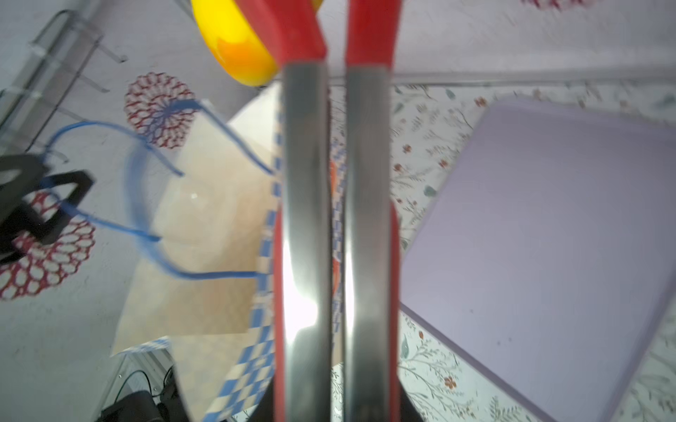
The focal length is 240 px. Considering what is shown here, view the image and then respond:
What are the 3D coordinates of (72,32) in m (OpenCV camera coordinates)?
(-0.490, -0.301, 0.438)

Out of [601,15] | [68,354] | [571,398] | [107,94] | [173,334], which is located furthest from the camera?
[68,354]

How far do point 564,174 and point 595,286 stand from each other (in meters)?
0.145

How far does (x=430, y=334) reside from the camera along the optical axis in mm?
350

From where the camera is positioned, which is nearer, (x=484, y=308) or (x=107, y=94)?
(x=484, y=308)

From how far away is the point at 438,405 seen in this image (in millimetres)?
324

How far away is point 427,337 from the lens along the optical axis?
353 millimetres

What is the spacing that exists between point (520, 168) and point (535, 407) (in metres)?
0.297

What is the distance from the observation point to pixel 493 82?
1.437 ft

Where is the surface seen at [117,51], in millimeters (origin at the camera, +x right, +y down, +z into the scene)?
(-462, -305, 499)

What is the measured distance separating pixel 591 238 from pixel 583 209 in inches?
1.49

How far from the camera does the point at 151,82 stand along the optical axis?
558 mm

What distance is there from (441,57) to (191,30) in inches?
24.05

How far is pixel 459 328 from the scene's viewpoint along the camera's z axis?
337 mm

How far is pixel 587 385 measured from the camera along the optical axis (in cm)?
27.2

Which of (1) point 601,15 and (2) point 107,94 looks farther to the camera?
(2) point 107,94

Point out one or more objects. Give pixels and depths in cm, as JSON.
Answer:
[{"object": "flat lilac tray", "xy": [549, 237], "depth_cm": 32.6}]

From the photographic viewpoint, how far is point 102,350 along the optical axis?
0.600m
